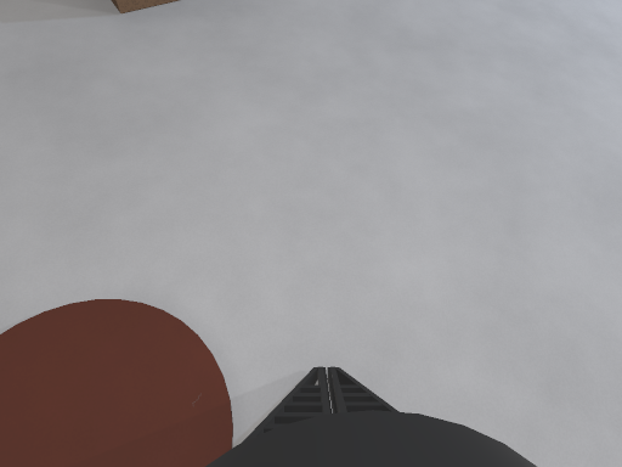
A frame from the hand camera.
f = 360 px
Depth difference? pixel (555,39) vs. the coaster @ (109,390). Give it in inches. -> Approximately 6.3 in.
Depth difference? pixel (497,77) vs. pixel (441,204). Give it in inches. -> Approximately 2.5 in.
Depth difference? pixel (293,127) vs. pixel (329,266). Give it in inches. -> Approximately 1.7 in.
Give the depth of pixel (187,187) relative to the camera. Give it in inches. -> Approximately 7.0 in.
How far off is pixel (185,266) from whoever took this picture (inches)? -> Approximately 6.1 in.
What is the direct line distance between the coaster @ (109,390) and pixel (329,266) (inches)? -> Approximately 3.8 in.
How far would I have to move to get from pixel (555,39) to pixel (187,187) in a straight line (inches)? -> Approximately 12.1 in.
